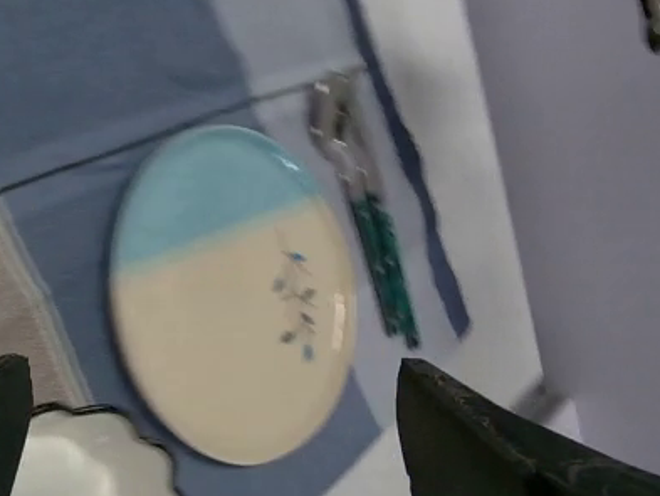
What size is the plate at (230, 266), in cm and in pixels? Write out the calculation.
True size ≈ 20.9 cm
Edge pixels: (232, 126), (232, 463)
Size in the image = 463 - 126 = 337 px
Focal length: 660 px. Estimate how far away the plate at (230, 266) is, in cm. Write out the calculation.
Depth = focal length × true size / size in the image = 660 × 20.9 / 337 = 40.9 cm
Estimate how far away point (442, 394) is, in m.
0.118
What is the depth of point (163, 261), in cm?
37.2
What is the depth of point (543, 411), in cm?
77.4
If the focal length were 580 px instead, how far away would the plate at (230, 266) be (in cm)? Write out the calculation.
Depth = focal length × true size / size in the image = 580 × 20.9 / 337 = 36.0 cm
